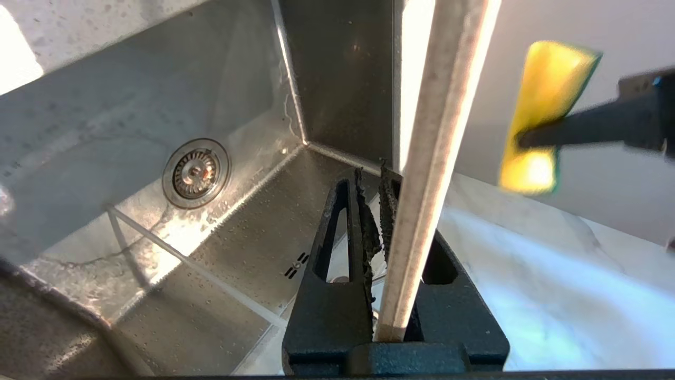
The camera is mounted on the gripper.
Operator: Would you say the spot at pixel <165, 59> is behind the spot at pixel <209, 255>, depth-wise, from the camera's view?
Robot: no
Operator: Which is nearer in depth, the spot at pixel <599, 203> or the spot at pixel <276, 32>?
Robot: Going with the spot at pixel <276, 32>.
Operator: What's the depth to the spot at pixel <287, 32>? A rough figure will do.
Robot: Estimated at 22 in.
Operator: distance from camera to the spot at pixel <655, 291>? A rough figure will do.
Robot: About 22 in from the camera.
